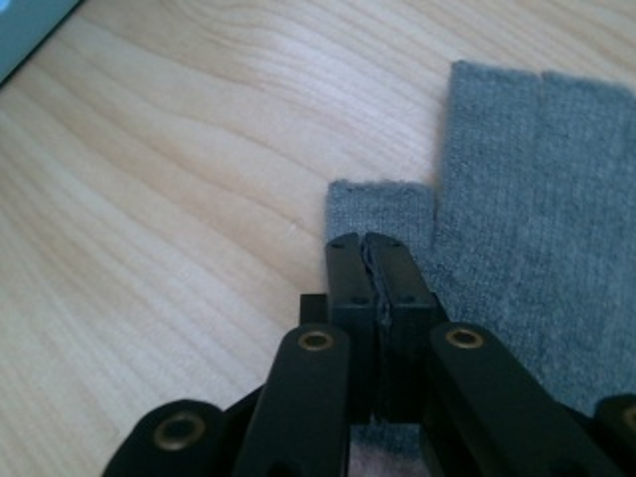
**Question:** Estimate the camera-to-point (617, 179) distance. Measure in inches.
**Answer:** I'd say 3.7 in.

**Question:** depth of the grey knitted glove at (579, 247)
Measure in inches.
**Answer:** About 3.6 in from the camera.

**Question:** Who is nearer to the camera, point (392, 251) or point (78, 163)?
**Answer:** Point (392, 251), by the look of it.

